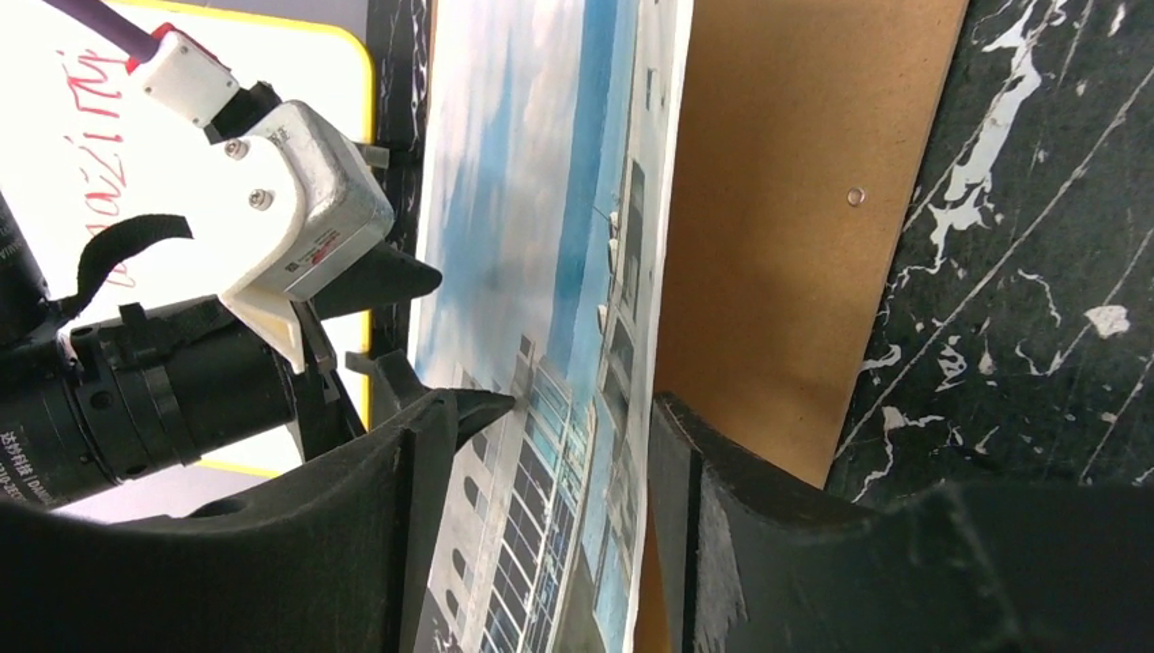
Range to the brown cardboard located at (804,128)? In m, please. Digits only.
0.160
